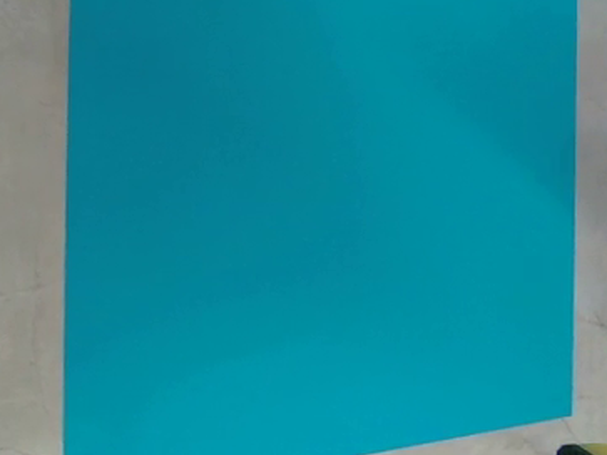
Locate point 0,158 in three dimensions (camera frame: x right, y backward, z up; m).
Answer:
(-0.068, -0.141, 0.016)

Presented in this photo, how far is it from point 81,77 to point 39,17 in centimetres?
1.6

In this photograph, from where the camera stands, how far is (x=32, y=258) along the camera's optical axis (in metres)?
0.145

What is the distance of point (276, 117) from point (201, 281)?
50 millimetres

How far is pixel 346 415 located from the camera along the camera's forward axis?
0.197 m

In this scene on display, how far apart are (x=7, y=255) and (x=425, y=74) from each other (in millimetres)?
140

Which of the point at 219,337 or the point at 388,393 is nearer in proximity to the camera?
the point at 219,337

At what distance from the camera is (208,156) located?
0.172 meters

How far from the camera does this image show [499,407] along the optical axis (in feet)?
0.771

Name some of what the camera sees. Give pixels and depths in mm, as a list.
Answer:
- sheet [320, 164]: 192 mm

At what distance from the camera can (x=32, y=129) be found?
14.6cm

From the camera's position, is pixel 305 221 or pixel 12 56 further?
pixel 305 221

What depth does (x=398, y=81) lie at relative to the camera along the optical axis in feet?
0.686

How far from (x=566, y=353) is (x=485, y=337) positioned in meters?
0.044

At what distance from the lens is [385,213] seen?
0.675ft

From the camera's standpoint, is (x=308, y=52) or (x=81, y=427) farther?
(x=308, y=52)

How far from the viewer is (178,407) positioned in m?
0.166

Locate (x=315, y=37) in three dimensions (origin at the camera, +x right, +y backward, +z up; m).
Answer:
(0.003, -0.191, 0.055)
